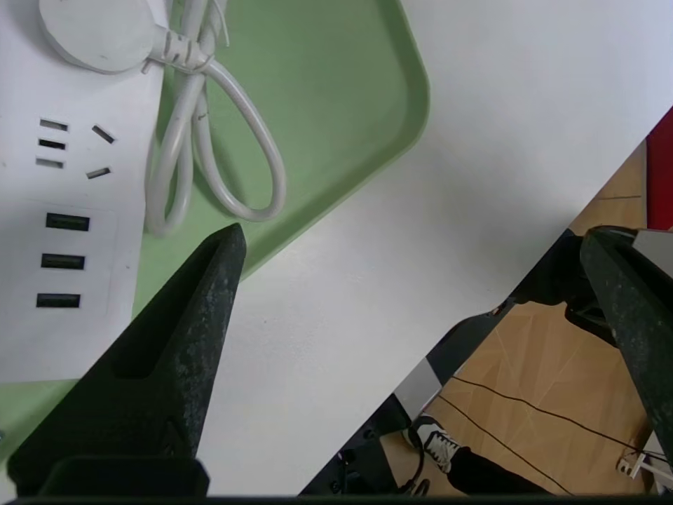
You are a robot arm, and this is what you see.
<question>Does pixel (285, 165) or pixel (440, 454) sit farther from the camera?</question>
<answer>Pixel (440, 454).</answer>
<question>Does the camera see pixel (358, 440) at a greater distance than pixel (83, 288)? Answer yes or no.</question>
<answer>Yes.</answer>
<question>What's the depth of pixel (251, 267) in this frame, in inches?</question>
<answer>9.0 in.</answer>
<question>distance pixel (83, 288) and pixel (440, 454)
Answer in inches.</question>
<answer>54.1 in.</answer>
<question>How far away does pixel (465, 174) sit from the point where this was shot, in inches?</question>
<answer>12.6 in.</answer>
